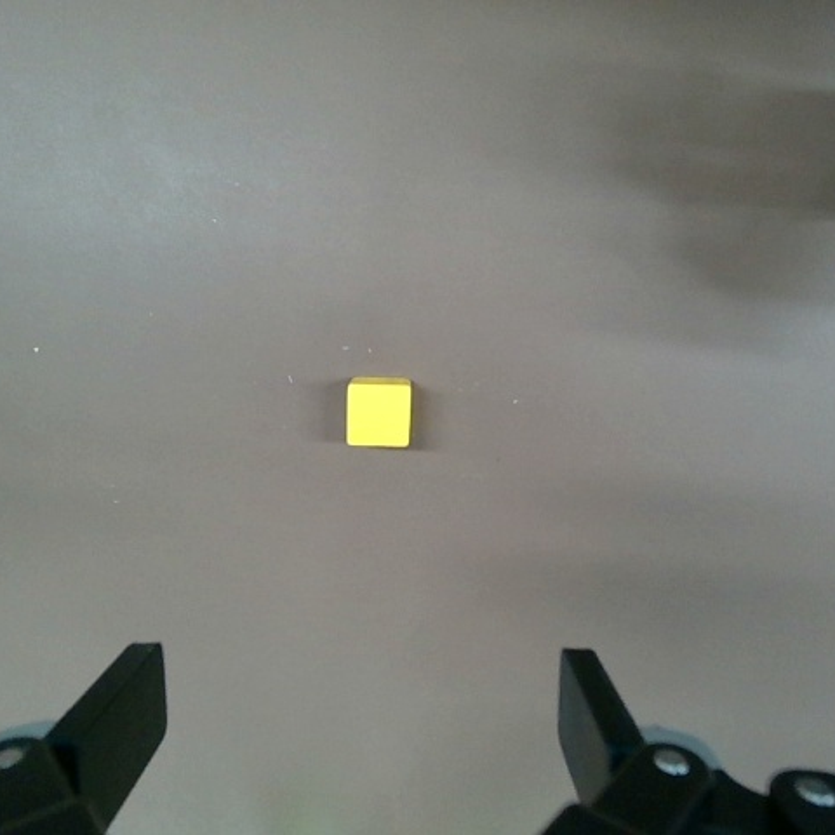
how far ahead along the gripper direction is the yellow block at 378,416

Roughly 37.2cm.

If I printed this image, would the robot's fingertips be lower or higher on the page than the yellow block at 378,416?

Lower.

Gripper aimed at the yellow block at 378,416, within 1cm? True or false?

false

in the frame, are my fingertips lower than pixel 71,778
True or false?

False.

